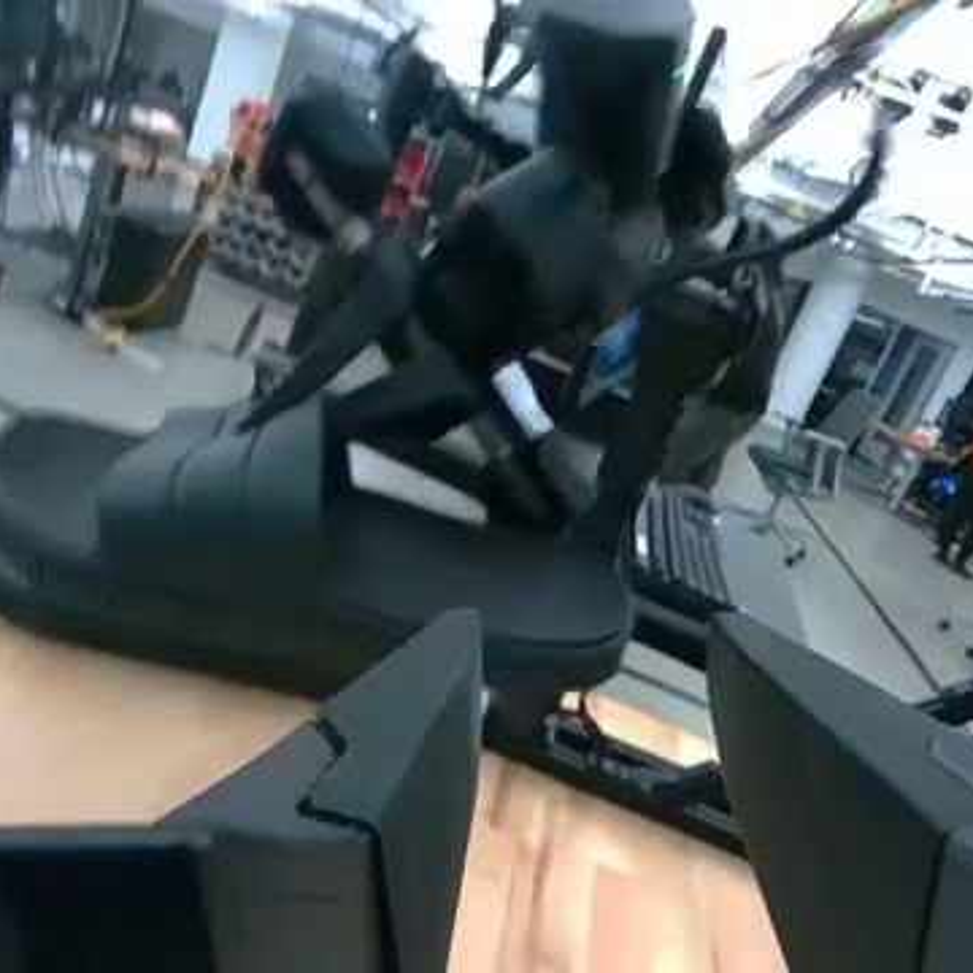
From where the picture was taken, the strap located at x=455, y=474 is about 37.1cm away.
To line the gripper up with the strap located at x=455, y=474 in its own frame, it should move 3.8cm left and 6.3cm down.
